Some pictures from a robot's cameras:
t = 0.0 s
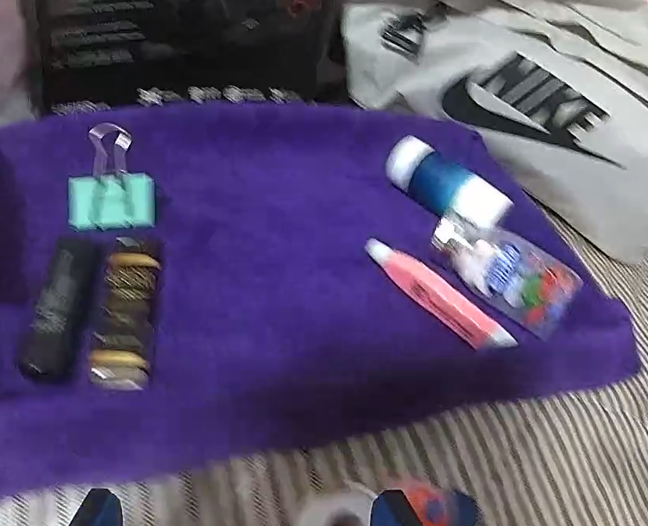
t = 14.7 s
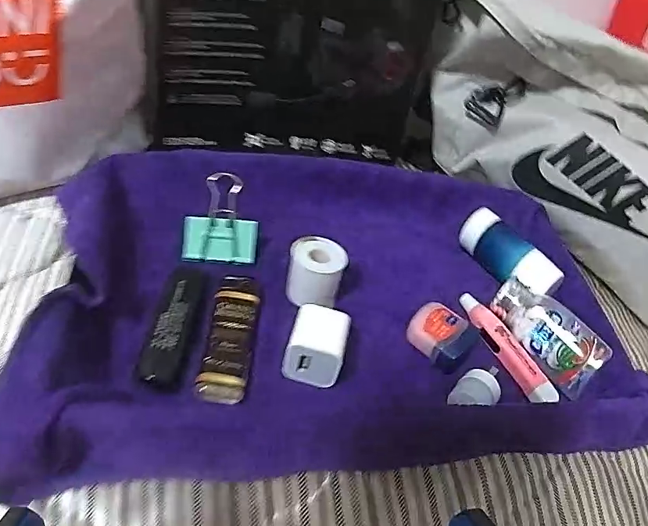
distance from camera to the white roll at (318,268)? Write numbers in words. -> ten inches
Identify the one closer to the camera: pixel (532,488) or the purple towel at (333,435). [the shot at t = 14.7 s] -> the purple towel at (333,435)
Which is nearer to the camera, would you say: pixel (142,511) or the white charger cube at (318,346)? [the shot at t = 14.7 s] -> pixel (142,511)
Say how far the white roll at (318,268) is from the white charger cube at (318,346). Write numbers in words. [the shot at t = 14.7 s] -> two inches
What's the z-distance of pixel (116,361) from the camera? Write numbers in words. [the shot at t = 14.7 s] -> nine inches
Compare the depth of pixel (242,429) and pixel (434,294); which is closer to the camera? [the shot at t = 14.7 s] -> pixel (242,429)
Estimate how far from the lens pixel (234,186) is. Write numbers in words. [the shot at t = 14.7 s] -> thirteen inches
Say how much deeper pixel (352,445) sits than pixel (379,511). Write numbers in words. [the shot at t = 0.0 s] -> three inches
